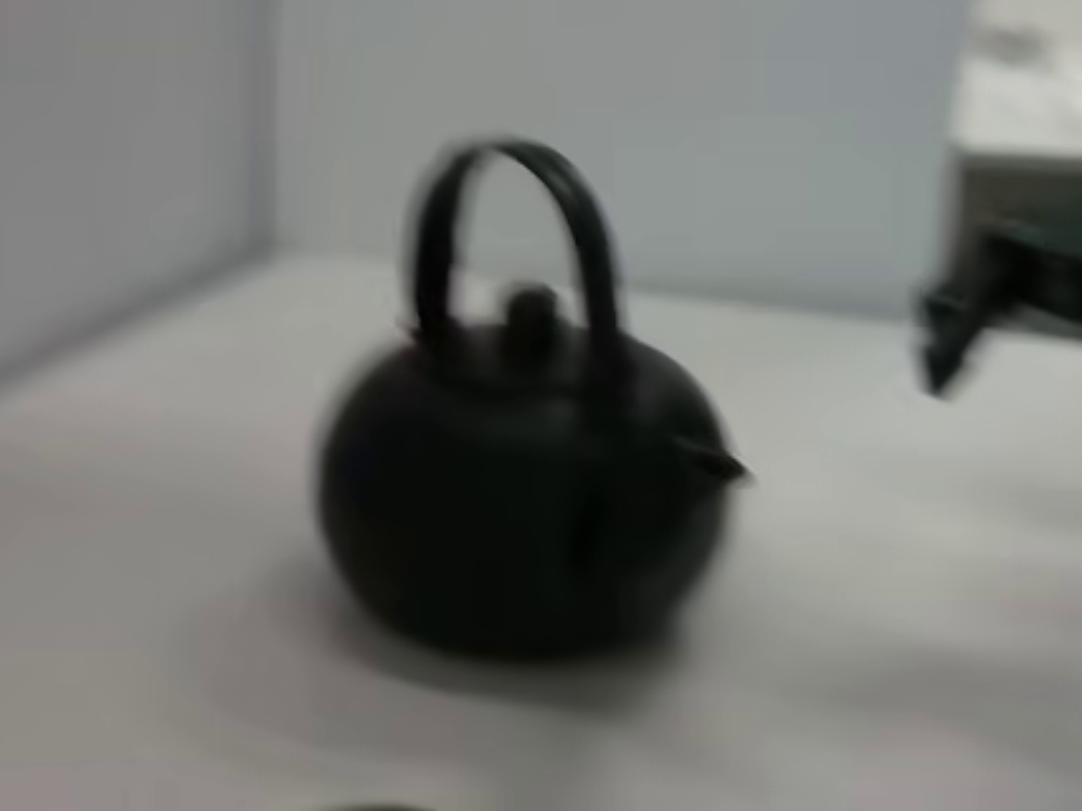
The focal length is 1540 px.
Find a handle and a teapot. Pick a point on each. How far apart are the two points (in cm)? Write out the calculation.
Handle: at (437, 219), depth ≈ 45.4 cm
Teapot: at (528, 472), depth ≈ 42.8 cm
Difference in the image plane ≈ 7.4 cm
Depth difference = 45.4 − 42.8 = 2.6 cm
Straight-line distance = √(difference in the image plane² + depth difference²) = √(7.4² + 2.6²) = 7.8 cm
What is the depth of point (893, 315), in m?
0.826
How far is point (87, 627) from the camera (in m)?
0.468
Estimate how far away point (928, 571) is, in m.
0.521
